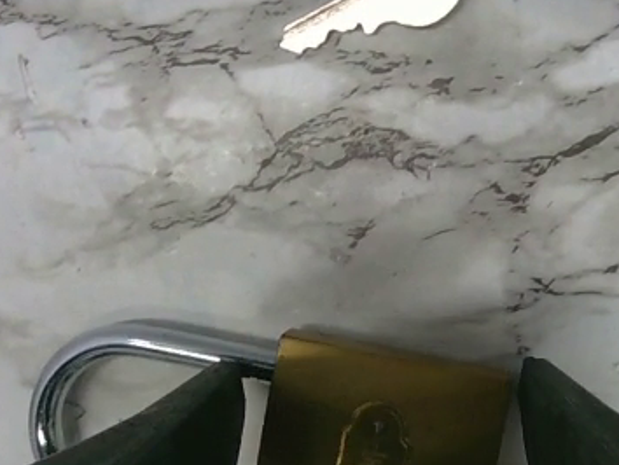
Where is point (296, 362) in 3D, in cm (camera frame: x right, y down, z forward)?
(-0.3, 2.8, 14.5)

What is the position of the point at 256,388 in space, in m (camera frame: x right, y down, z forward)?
(-0.012, 0.037, 0.163)

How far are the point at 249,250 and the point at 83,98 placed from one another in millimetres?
51

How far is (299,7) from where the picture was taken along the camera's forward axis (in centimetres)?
15.1

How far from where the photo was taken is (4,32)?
17.0 centimetres

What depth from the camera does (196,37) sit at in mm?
158

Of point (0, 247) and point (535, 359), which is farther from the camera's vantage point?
point (0, 247)

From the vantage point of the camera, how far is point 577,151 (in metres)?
0.138

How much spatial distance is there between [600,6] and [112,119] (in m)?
0.108

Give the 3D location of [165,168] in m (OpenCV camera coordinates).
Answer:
(-0.032, -0.014, 0.163)

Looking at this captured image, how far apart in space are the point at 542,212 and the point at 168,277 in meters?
0.087

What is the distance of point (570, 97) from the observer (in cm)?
13.7

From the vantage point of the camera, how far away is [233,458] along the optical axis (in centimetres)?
14.3

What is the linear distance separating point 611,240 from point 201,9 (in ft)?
0.330

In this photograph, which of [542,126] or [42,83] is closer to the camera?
[542,126]

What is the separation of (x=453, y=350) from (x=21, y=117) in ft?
0.371

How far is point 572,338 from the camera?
142 millimetres

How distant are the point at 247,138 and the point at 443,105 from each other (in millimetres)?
44

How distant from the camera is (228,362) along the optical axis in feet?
0.504

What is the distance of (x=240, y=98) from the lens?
6.16 inches
